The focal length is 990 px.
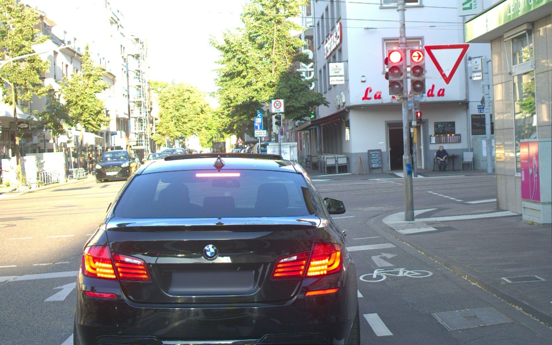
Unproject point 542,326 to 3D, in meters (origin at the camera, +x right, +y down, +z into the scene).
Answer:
(2.14, 1.25, 7.87)

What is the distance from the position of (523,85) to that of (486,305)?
31.5ft

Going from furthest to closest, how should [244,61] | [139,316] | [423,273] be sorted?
[244,61] → [423,273] → [139,316]

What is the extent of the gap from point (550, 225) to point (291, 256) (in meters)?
10.3

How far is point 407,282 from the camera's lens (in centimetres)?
1064

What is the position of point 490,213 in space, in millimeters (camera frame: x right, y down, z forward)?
(4084, 837, 18591)

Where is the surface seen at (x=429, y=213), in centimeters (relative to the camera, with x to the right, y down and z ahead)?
(314, 89, 1987)

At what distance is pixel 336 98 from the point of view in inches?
2335

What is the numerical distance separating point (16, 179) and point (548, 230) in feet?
117

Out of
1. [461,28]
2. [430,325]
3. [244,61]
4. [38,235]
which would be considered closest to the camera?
[430,325]

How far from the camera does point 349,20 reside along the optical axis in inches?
1969

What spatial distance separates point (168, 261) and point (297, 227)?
79 centimetres

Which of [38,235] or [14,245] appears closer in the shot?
[14,245]

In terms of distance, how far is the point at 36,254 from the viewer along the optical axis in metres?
14.7

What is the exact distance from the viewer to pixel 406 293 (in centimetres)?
1006

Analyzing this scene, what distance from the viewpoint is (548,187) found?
15.2m

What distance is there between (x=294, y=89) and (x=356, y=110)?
4.08 metres

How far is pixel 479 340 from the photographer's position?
758 centimetres

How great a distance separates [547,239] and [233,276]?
8893mm

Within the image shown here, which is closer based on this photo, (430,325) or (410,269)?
(430,325)

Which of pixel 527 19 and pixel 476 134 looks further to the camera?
pixel 476 134

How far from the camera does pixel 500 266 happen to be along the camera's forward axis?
36.3ft

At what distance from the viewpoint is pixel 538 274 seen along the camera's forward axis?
10.3 meters
